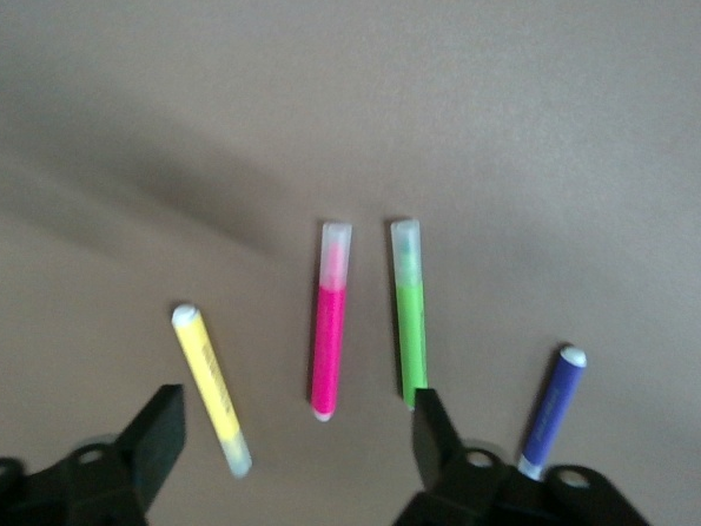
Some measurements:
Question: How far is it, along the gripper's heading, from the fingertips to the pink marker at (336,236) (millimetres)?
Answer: 85 mm.

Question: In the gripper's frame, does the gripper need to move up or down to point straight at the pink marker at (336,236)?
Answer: Up.

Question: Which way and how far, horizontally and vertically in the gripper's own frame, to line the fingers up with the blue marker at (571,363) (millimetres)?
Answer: 166 mm right and 22 mm down.

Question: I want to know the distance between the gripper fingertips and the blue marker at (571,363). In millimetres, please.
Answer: 208 mm.

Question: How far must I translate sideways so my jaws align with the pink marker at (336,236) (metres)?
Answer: 0.015 m right.

